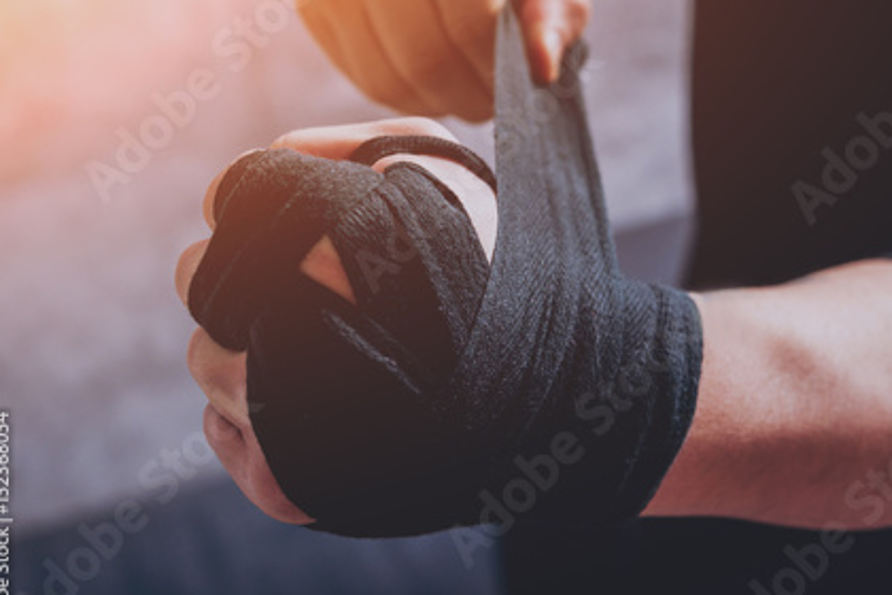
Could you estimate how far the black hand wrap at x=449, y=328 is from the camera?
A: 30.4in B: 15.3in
B

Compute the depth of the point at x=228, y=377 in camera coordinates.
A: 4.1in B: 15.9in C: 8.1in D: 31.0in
B

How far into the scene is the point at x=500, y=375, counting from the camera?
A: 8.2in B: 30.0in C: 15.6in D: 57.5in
C

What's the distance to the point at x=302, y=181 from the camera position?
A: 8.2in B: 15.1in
B

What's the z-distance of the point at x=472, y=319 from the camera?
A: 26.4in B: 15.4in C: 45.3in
B

